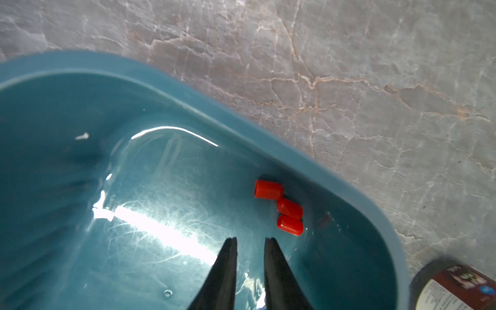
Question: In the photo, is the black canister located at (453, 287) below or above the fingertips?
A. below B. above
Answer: A. below

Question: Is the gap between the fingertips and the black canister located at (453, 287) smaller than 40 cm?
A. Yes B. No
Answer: A. Yes

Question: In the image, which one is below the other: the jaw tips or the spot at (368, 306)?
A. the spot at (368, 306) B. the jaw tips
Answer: A. the spot at (368, 306)

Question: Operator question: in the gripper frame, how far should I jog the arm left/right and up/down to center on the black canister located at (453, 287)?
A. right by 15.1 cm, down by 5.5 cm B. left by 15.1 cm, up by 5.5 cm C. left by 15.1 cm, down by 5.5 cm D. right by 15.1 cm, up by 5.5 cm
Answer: A. right by 15.1 cm, down by 5.5 cm

